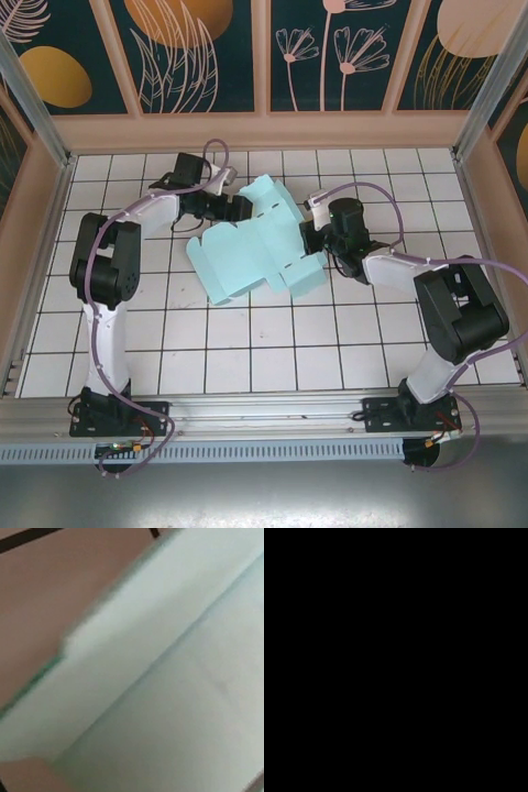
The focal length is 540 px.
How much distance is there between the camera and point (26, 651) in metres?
0.166

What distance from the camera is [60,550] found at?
0.180 meters

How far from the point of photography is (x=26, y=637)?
6.57 inches

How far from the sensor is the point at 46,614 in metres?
0.172

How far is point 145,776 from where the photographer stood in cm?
10.0

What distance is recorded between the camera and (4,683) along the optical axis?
0.525ft
